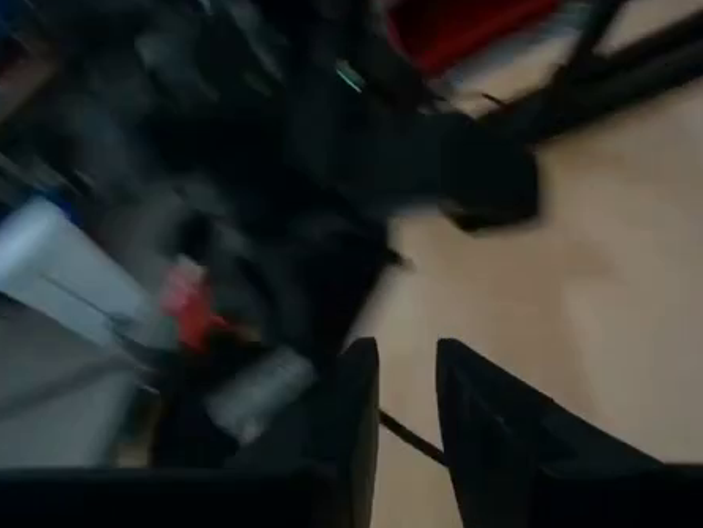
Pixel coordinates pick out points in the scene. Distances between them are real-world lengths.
- Please estimate how far the spot at pixel column 81, row 328 lies from the spot at pixel column 433, row 147.
- 2888 mm
- Please estimate how far the spot at pixel column 531, row 201 lies from the spot at pixel column 387, row 304.
- 333 mm
- Please estimate how far the spot at pixel column 41, row 359 lies from the spot at pixel column 79, row 255.
- 1000 mm
- What's the z-distance of the spot at pixel column 81, row 328 from the camera?
- 2629 mm
- Is it the case that the spot at pixel column 531, row 201 is closer to the camera than the spot at pixel column 41, row 359? (yes/no)
- Yes
- Which is at less depth: the spot at pixel column 79, row 255 or the spot at pixel column 360, row 426?
- The spot at pixel column 360, row 426
